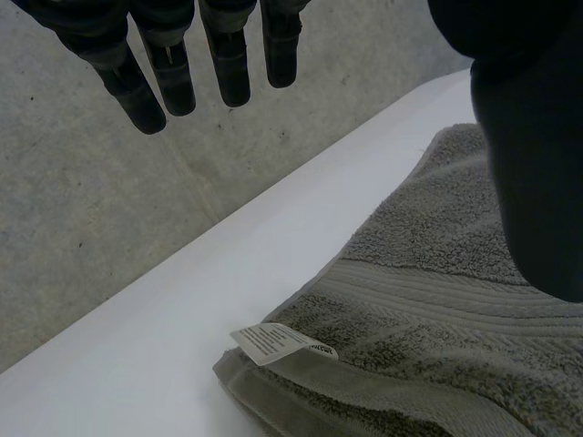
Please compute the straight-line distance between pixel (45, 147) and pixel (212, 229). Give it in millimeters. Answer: Best guess: 289 millimeters.
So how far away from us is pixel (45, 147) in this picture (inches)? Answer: Roughly 21.2 inches.
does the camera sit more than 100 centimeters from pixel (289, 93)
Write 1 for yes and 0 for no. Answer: 0
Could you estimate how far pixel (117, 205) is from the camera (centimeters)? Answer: Maybe 59.6 centimeters.
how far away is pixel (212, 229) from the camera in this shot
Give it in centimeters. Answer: The depth is 66.0 centimeters.
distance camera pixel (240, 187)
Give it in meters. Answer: That's 0.702 meters.
